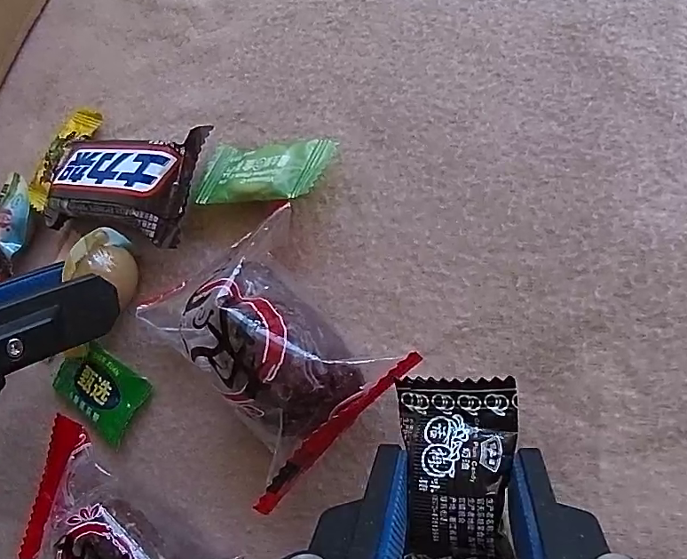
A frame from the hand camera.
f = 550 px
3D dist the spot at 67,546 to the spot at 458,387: 123 millimeters
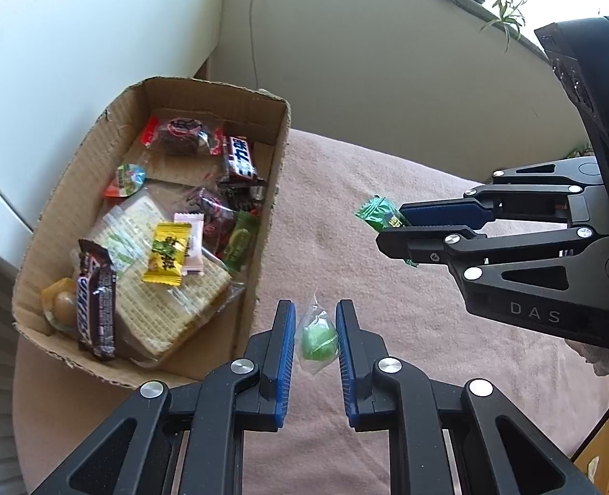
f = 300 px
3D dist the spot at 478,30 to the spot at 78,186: 757 millimeters
